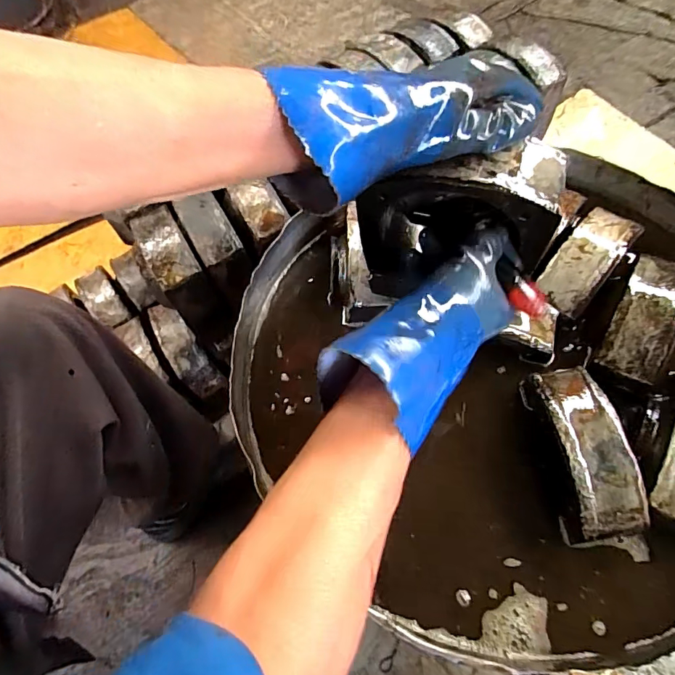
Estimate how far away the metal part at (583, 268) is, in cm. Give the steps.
Opposite edges: (619, 216), (551, 305)
Actual size ≈ 13.2 cm
Apparent size = sqrt((619 - 551)^2 + (305 - 216)^2) = 112 px
Focal length ≈ 450 px
Depth = focal length * actual size / apparent size = 450 * 13.2 / 112 = 53.0 cm
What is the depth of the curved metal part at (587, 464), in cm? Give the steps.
Opposite edges: (553, 371), (626, 535)
Actual size ≈ 17.3 cm
Apparent size = sqrt((626 - 553)^2 + (535 - 371)^2) = 180 px
Depth = focal length * actual size / apparent size = 450 * 17.3 / 180 = 43.2 cm
